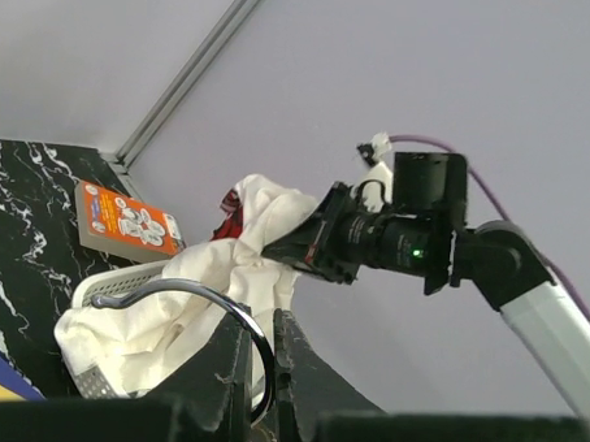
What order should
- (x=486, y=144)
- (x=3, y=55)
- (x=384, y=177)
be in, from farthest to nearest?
(x=486, y=144) → (x=3, y=55) → (x=384, y=177)

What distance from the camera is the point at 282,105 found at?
0.927 m

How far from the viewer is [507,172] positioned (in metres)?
0.782

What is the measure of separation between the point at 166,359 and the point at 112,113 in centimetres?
54.5

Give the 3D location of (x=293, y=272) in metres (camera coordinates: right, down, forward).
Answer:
(-0.003, 0.061, 0.595)

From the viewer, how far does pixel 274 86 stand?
0.930 metres

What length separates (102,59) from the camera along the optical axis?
821 mm

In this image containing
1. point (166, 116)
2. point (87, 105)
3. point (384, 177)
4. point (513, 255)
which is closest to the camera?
point (513, 255)

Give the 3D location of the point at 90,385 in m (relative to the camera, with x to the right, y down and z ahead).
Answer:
(-0.228, 0.183, 0.544)

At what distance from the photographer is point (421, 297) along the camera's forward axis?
0.841 m

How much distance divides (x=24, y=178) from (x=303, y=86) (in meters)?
0.489

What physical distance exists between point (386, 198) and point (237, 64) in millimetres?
514

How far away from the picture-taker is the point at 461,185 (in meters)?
0.476

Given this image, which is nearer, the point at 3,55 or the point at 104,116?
the point at 3,55

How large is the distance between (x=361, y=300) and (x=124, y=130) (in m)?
0.574

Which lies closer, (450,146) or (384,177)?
(384,177)

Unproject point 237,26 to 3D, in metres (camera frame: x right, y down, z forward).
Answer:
(-0.107, -0.355, 0.942)

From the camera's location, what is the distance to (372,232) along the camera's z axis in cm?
51.6

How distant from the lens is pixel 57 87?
31.59 inches

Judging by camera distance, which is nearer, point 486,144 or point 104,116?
point 486,144

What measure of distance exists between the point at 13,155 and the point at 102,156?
0.682ft

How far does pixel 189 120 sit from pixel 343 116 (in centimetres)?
31.9

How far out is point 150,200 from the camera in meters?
1.053
